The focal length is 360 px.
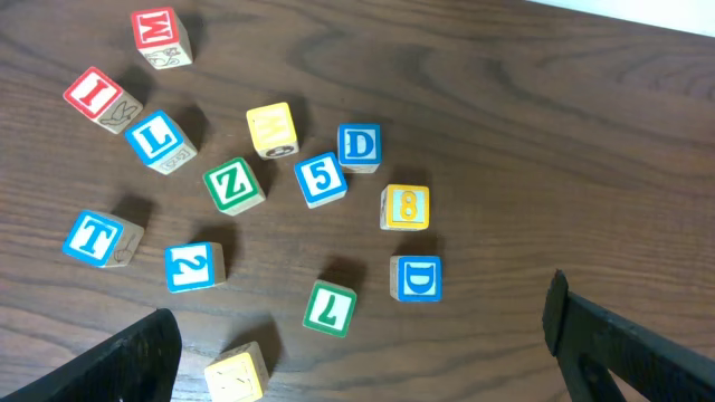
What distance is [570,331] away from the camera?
0.085 meters

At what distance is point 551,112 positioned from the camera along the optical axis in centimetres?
31.7

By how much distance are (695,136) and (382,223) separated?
11.98 inches

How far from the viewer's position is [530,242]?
29.7 cm

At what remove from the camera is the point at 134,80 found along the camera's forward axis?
0.934 ft

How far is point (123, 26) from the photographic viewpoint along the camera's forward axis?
0.951ft

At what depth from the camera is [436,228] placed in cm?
29.1

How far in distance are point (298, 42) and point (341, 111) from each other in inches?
2.71

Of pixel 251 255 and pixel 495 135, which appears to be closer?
pixel 251 255

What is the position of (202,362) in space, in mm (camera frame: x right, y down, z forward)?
(-109, 117, 259)

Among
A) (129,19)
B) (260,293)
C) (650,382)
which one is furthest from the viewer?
(129,19)

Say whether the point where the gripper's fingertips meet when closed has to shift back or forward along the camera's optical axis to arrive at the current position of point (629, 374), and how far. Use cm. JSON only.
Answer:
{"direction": "back", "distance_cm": 2.7}

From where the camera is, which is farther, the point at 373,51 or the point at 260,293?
the point at 373,51

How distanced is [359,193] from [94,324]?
21.3cm

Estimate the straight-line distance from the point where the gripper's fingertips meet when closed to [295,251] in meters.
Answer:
0.187

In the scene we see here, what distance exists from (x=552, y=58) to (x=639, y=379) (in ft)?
1.086

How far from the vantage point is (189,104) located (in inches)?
11.26

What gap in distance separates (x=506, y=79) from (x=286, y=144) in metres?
0.202

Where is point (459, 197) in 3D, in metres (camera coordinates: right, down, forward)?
(0.086, -0.002, 0.297)

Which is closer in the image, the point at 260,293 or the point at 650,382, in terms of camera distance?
the point at 650,382

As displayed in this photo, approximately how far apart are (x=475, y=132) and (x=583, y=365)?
248mm

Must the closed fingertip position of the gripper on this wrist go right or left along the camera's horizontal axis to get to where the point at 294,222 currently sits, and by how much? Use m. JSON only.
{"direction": "left", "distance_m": 0.046}

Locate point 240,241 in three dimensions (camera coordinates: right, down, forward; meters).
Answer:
(-0.086, 0.032, 0.274)

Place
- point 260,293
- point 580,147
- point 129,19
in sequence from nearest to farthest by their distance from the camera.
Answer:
point 260,293 → point 129,19 → point 580,147

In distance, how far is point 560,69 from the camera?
1.064 feet

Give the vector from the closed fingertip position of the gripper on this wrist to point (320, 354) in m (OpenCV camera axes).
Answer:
(-0.025, 0.080, 0.172)

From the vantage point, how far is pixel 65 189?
0.267 m
